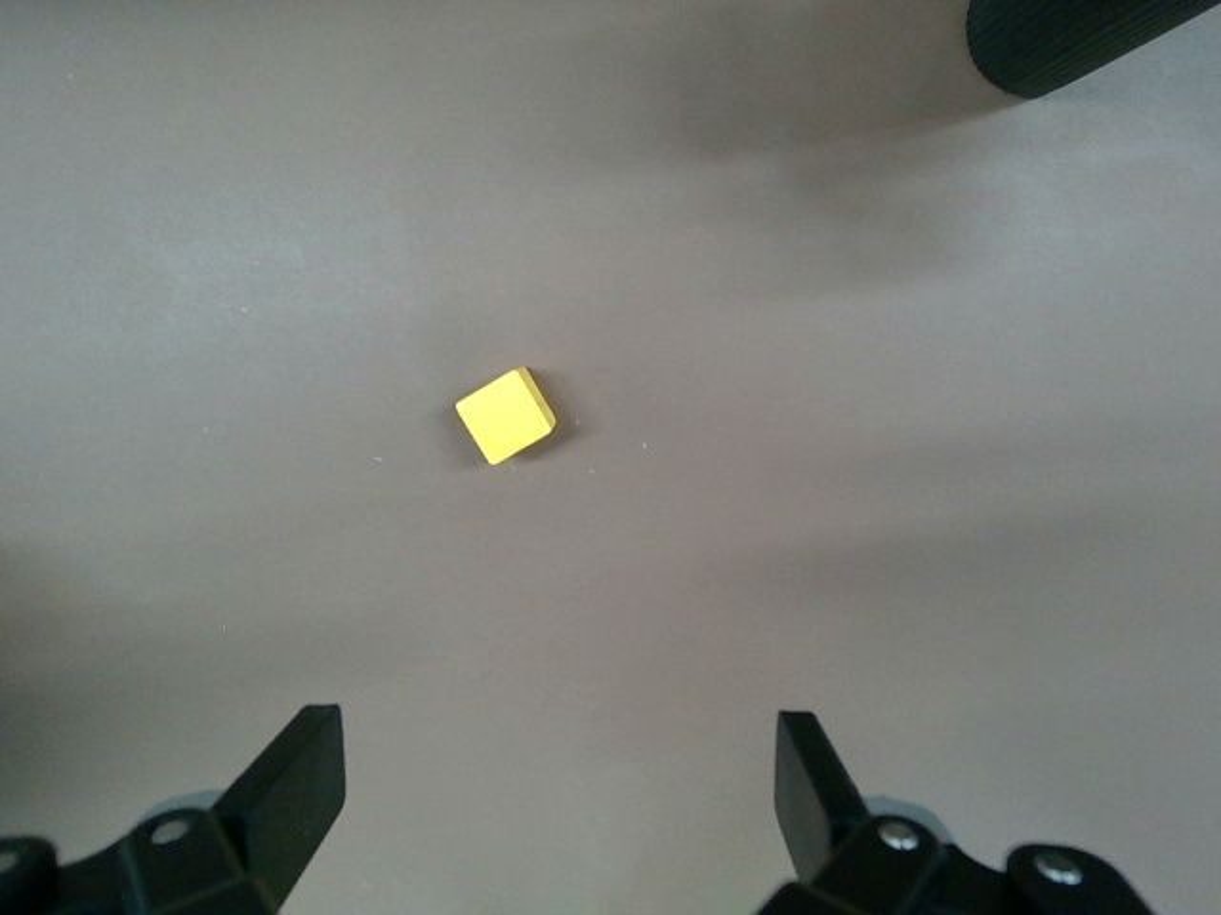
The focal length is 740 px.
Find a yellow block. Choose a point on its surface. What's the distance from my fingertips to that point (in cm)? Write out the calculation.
Where the fingertips would meet: at (566, 729), depth: about 16.4 cm
Yellow block: at (508, 416), depth: about 49.8 cm
Ahead = object depth - fingertip depth = 49.8 - 16.4 = 33.4 cm
Right of the fingertips: about -6.1 cm
Down from the fingertips: about -8.9 cm
Total distance = sqrt(ahead^2 + right^2 + down^2) = sqrt(33.4^2 + (-6.1)^2 + (-8.9)^2) = 35.1 cm
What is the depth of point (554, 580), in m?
0.57
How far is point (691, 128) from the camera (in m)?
0.51
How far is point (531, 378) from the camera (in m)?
0.54
